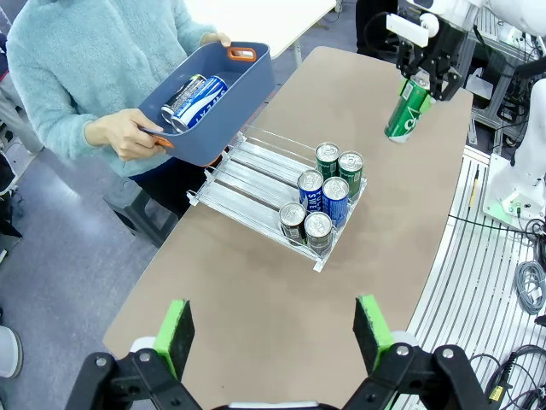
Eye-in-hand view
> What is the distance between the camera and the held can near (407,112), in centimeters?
51.6 cm or so.
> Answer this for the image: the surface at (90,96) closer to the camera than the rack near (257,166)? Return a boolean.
True
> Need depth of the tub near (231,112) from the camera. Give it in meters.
Roughly 0.577 m from the viewpoint.
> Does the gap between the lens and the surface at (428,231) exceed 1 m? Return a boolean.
False
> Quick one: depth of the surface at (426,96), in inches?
I'd estimate 18.7 in.
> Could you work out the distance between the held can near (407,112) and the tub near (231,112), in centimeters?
Around 33.6 cm, point to point.
